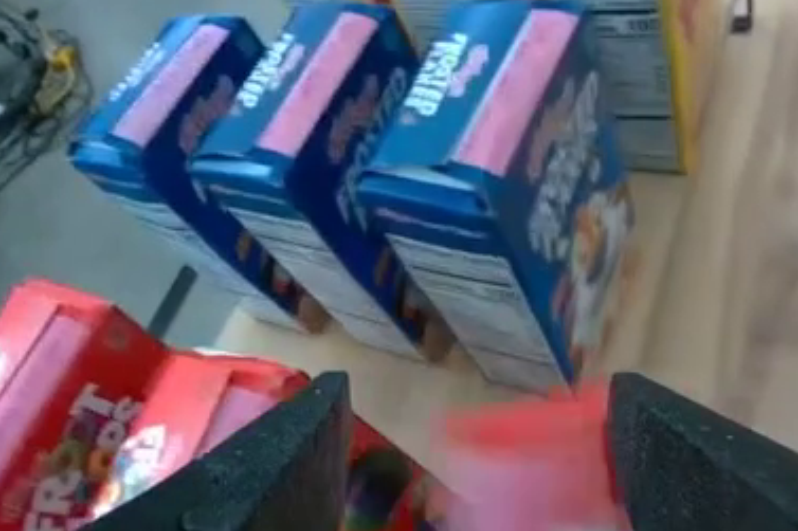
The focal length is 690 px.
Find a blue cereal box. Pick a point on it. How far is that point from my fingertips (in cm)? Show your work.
Where the fingertips would meet: pixel (482, 401), depth ≈ 11.0 cm
Blue cereal box: pixel (494, 191), depth ≈ 15.8 cm
Forward = object depth − fingertip depth = 15.8 − 11.0 = 4.8 cm
Right of the fingertips ≈ 0.7 cm
Down from the fingertips ≈ -4.0 cm
Straight-line distance = √(forward² + right² + down²) = √(4.8² + 0.7² + (-4.0)²) = 6.3 cm
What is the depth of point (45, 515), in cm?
18.2
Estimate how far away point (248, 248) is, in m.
0.264
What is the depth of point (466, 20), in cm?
18.8
